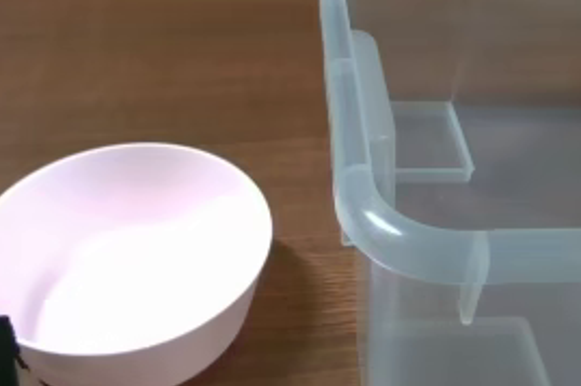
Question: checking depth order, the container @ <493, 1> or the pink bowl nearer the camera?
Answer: The pink bowl

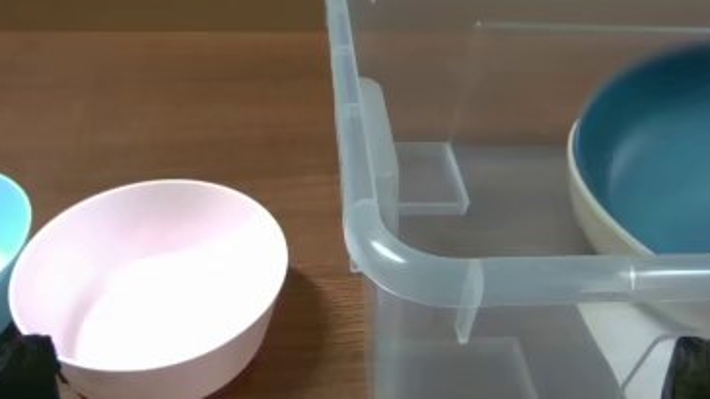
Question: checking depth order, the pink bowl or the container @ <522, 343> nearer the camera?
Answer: The container

